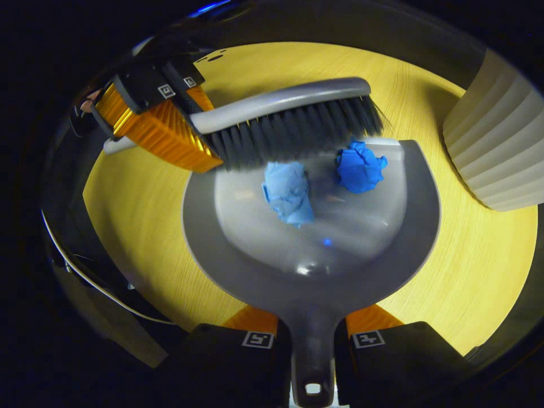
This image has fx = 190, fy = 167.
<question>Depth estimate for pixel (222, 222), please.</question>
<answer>16.7cm</answer>
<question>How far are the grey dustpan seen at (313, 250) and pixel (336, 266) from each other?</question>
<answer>2.6cm</answer>
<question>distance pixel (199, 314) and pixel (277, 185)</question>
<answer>19.5cm</answer>
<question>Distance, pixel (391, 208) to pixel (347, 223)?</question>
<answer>4.7cm</answer>
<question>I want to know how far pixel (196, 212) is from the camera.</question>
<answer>14.7cm</answer>
